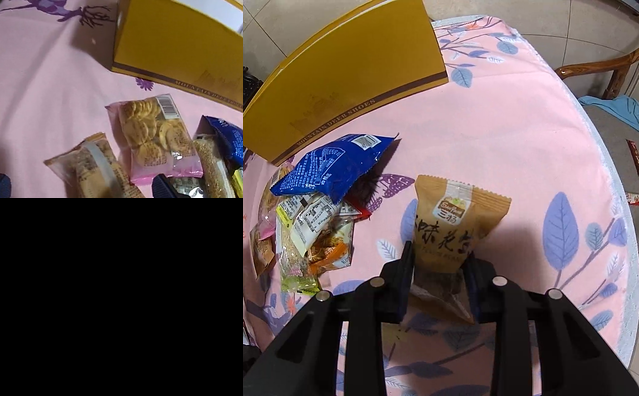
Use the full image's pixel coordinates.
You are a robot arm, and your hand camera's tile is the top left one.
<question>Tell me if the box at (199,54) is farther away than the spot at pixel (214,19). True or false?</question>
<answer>True.</answer>
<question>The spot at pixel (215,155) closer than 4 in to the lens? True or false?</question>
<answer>False.</answer>
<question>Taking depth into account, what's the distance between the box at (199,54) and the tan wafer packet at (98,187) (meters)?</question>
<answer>0.179 m.</answer>
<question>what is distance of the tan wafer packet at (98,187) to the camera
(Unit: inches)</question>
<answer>5.2 in.</answer>
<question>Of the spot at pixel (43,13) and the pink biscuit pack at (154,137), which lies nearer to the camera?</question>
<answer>The pink biscuit pack at (154,137).</answer>
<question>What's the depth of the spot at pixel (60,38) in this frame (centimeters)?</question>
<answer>25.4 cm.</answer>
